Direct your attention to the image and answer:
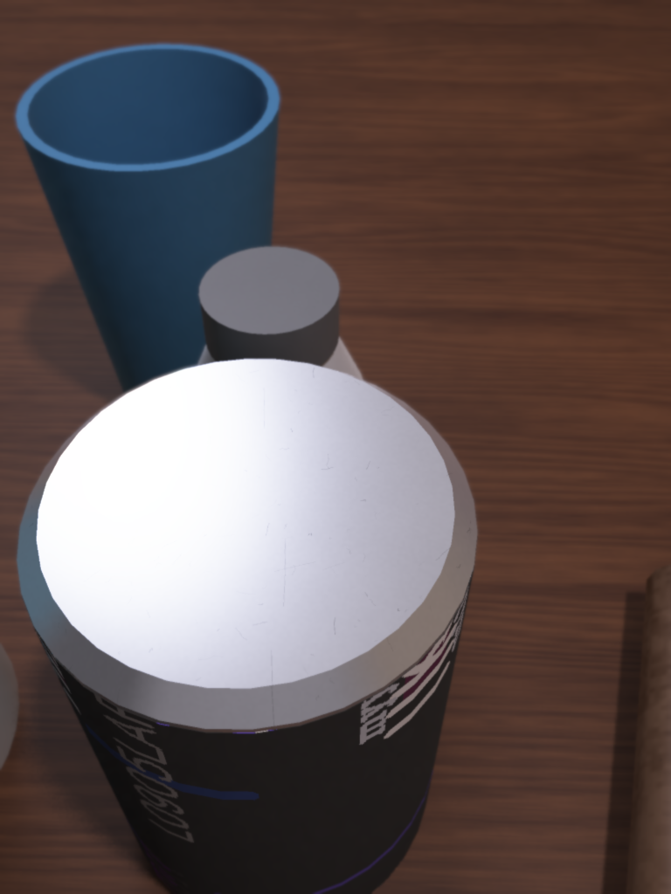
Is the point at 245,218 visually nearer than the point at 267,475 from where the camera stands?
No

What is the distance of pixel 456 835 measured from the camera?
0.214 metres

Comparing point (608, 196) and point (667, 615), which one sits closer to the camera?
point (667, 615)

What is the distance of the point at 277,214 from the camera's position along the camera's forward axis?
0.390 metres

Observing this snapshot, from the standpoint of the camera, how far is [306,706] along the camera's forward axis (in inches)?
4.81

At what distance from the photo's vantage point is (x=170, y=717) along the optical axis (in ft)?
0.400

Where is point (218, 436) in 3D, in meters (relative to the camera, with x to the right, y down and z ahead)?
(-0.020, -0.002, 0.152)

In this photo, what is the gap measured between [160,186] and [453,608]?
139mm

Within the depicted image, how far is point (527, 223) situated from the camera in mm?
385

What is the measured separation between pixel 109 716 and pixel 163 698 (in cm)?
1.3

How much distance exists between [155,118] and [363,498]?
0.595 ft

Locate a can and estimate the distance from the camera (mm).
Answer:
(256, 618), 128 mm

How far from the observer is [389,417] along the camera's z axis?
15.5 centimetres

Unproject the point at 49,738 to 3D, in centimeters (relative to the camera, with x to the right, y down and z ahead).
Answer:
(-7.4, 7.5, 23.1)

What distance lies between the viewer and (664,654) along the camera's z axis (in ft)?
0.731

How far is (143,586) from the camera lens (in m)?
0.132

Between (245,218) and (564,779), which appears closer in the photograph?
(564,779)
